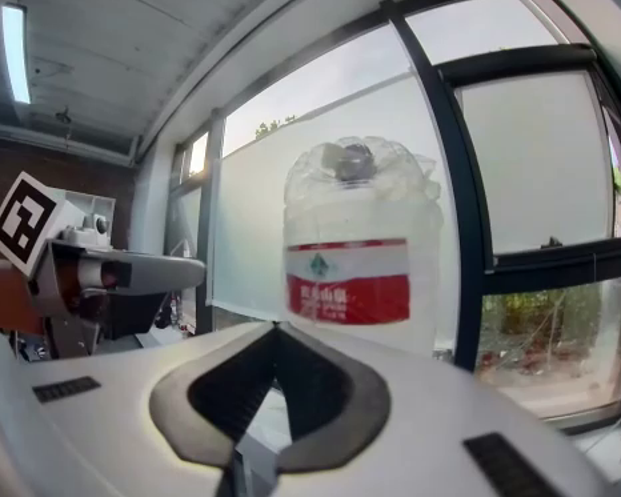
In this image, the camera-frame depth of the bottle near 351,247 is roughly 241 mm.
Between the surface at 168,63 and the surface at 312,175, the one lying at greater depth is the surface at 168,63.
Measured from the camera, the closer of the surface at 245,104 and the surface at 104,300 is the surface at 104,300.
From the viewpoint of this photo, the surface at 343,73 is 960 mm away.
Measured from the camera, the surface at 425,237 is 253 mm away.
